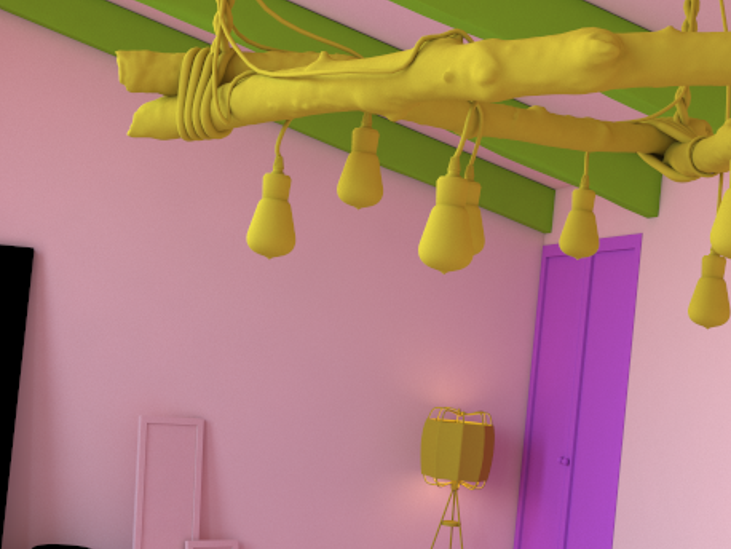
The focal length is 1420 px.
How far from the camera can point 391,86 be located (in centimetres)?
263

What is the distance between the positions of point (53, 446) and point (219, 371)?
42.3 inches

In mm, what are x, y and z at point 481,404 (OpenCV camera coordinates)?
(748, 840, 9087)

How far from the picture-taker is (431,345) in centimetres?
903

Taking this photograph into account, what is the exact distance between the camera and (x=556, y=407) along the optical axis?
865 centimetres

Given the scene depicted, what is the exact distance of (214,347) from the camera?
345 inches

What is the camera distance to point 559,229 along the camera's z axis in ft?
29.2

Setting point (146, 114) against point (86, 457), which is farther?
point (86, 457)

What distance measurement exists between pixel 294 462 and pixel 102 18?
2914mm

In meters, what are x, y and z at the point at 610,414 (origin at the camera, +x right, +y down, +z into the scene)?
(1.36, 0.77, 7.76)

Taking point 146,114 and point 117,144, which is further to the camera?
point 117,144

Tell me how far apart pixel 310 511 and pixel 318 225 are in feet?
5.87

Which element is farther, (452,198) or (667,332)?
(667,332)

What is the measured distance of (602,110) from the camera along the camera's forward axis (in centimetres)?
681

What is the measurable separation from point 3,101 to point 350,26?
8.39ft

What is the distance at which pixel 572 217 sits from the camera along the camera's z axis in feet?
11.6

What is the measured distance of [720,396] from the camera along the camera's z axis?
6.40m

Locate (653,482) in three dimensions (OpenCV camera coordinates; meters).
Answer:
(1.45, 1.05, 7.04)

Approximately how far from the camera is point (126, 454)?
864cm

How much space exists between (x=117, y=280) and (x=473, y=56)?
6.41 m

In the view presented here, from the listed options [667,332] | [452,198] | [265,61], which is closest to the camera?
[452,198]

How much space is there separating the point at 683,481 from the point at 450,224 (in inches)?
177

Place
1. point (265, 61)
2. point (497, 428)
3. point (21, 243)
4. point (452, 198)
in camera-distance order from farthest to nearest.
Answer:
1. point (497, 428)
2. point (21, 243)
3. point (265, 61)
4. point (452, 198)
